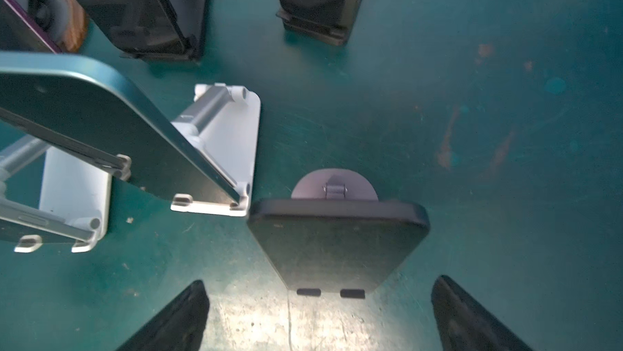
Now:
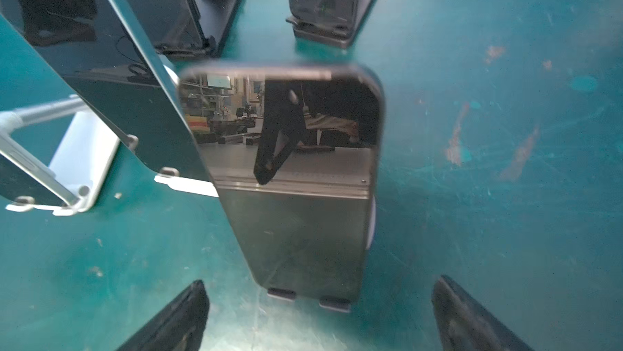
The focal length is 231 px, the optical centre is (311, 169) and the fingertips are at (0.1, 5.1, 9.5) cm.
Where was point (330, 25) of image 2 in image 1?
[326, 23]
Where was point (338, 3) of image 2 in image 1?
[335, 3]
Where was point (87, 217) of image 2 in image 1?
[105, 244]
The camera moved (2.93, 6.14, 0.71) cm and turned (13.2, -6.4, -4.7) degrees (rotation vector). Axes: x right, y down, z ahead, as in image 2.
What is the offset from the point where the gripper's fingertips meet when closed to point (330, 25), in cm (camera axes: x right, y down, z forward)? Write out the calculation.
Same point in image 1: (326, 23)
Lens distortion: small
With the camera's turn undone = (326, 23) rotated by (-13.2, 6.4, 4.7) degrees = (358, 90)
Shift in y = 90 - 25 = 65 px
Pixels from centre = 90 - 169 = -79 px
Depth = (focal length * move down - pixels from centre * move ahead) / shift = (231 * 6.14 - (-79) * 0.71) / 65 = (1418.34 - (-56.09)) / 65 = 1474.43 / 65 = 22.7 cm
Right of the camera ≈ 1.8 cm
Down from the camera ≈ -13.1 cm
From the fingertips = (right, down, depth) - fingertips = (1.8, -13.1, 22.7) - (0.1, 5.1, 9.5) = (1.7, -18.2, 13.2) cm
If I closed now, would that point be between the fingertips? no
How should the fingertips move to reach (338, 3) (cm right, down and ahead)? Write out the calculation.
Same point in image 1: (335, 3)
Lens distortion: small
With the camera's turn undone = (335, 3) rotated by (-13.2, 6.4, 4.7) degrees = (367, 74)
Shift in y = 74 - 3 = 71 px
Pixels from centre = 74 - 169 = -95 px
Depth = (focal length * move down - pixels from centre * move ahead) / shift = (231 * 6.14 - (-95) * 0.71) / 71 = (1418.34 - (-67.45)) / 71 = 1485.79 / 71 = 20.9 cm
Right of the camera ≈ 2.4 cm
Down from the camera ≈ -13.9 cm
From the fingertips = (right, down, depth) - fingertips = (2.4, -13.9, 20.9) - (0.1, 5.1, 9.5) = (2.3, -19.0, 11.4) cm
If I closed now, would that point be between the fingertips? no
